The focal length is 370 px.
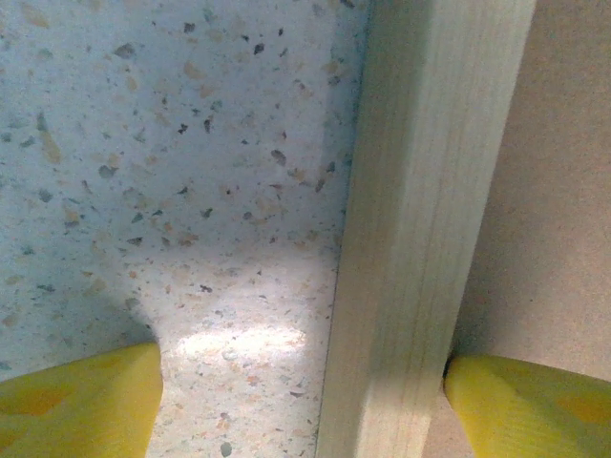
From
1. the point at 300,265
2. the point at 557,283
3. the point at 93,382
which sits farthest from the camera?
the point at 557,283

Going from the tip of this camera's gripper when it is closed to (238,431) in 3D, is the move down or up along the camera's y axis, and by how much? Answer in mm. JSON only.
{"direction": "down", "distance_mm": 24}

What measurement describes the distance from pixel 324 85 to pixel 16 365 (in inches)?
3.72

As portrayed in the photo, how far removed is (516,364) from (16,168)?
0.110m

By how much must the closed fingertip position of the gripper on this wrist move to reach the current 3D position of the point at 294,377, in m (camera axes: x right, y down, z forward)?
(-0.004, 0.008, 0.011)

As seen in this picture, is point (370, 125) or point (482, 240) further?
point (482, 240)

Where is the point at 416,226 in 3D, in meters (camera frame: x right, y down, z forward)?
(0.020, 0.000, 0.068)

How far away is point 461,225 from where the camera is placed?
69mm

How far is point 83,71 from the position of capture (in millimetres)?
69

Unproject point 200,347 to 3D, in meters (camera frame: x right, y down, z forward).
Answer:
(-0.027, 0.030, 0.094)

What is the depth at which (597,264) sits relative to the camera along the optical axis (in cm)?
11.5

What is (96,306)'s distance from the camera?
8.5 centimetres

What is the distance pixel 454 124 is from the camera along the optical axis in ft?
0.206

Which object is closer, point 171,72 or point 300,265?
point 171,72

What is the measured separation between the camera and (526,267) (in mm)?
109

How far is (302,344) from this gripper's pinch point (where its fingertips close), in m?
0.008

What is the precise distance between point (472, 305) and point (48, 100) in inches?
4.48

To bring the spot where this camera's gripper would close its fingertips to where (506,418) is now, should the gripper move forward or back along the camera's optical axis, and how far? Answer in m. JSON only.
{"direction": "back", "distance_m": 0.021}

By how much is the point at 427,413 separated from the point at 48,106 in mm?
101

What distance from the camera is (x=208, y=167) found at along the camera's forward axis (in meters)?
0.080

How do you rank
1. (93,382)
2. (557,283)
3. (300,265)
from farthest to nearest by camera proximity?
(557,283), (300,265), (93,382)

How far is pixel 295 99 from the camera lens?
79 mm

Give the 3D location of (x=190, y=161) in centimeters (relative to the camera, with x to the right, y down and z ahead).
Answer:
(-2.4, -1.4, 7.8)

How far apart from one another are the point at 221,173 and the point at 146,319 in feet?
0.131

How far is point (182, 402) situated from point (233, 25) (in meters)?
0.092

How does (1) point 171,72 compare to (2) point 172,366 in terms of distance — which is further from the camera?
(2) point 172,366

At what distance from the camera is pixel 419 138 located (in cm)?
6.2
